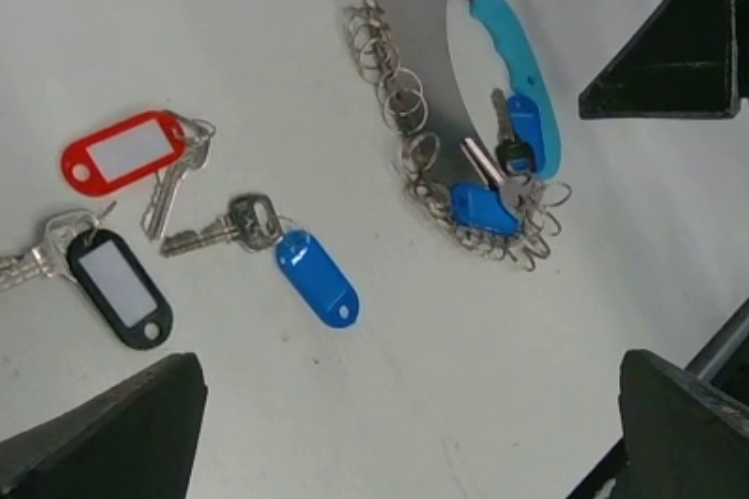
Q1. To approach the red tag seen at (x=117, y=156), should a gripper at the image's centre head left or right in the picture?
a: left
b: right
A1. a

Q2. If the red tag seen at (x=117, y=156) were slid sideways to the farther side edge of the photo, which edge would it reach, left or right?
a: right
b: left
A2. a

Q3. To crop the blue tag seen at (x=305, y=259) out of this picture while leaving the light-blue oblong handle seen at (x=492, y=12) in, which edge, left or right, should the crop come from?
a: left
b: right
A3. a

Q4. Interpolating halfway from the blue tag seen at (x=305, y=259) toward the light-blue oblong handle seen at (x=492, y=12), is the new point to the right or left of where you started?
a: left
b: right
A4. b

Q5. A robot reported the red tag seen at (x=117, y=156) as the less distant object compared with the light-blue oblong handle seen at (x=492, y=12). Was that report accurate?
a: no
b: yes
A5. b

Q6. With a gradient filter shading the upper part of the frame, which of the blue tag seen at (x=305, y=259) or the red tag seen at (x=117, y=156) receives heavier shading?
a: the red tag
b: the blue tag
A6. a

